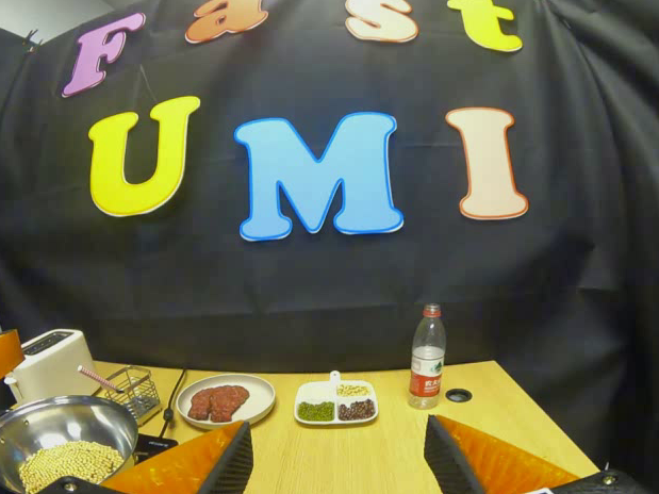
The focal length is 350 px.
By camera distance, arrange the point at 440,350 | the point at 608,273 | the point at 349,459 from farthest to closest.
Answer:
the point at 608,273, the point at 440,350, the point at 349,459

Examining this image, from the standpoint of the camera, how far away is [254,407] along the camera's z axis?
1.932 ft

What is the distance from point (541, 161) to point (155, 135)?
919mm

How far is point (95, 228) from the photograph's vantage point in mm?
725

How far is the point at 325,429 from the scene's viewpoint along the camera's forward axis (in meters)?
0.522

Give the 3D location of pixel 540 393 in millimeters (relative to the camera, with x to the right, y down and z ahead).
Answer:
(562, 420, 703)

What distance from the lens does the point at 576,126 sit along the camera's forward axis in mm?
652

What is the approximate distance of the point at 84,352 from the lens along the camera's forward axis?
597 mm

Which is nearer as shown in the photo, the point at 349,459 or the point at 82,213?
the point at 349,459

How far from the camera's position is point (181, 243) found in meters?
0.735

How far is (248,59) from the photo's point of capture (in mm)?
710

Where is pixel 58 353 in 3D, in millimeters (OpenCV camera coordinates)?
(-557, 225, 504)

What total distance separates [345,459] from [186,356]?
1.655 ft

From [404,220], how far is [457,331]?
313mm

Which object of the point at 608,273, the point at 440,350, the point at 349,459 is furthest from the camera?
the point at 608,273

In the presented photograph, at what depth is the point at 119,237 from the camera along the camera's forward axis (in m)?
0.733

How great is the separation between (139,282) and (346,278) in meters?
0.499

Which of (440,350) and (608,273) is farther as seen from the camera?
(608,273)

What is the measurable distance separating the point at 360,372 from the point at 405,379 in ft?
0.362

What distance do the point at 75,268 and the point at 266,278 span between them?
530 millimetres

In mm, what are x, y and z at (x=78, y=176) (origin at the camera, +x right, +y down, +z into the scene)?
(-646, -231, 700)

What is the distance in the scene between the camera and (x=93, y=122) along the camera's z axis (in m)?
0.700

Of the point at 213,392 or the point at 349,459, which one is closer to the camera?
the point at 349,459
